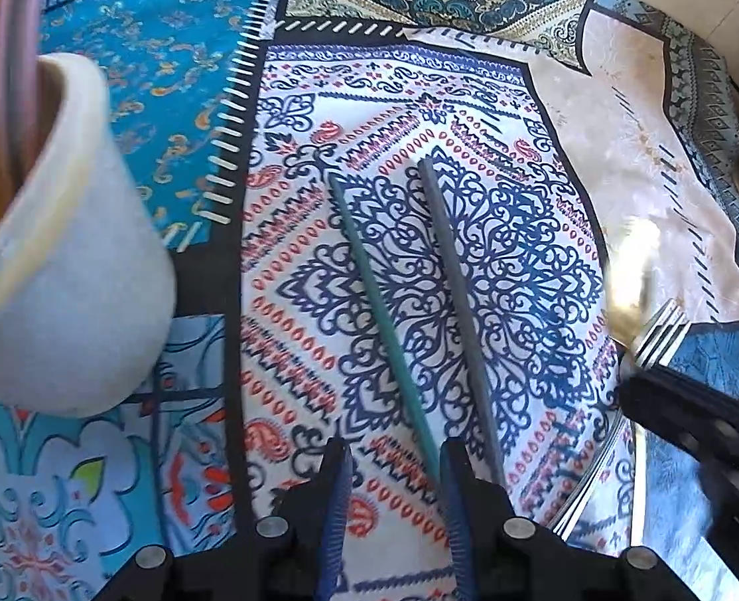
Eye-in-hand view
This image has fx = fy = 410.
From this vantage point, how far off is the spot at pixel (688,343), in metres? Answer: The camera is 0.179 m from the spot at pixel (688,343).
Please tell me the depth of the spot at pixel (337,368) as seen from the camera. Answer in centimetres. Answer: About 14.5 cm from the camera.
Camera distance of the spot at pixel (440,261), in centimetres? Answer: 16.8 cm from the camera.
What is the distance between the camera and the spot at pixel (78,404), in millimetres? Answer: Looks like 108 mm.
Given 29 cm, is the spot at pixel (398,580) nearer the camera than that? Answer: Yes
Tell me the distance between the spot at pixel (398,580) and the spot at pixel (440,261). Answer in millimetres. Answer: It's about 126 mm.
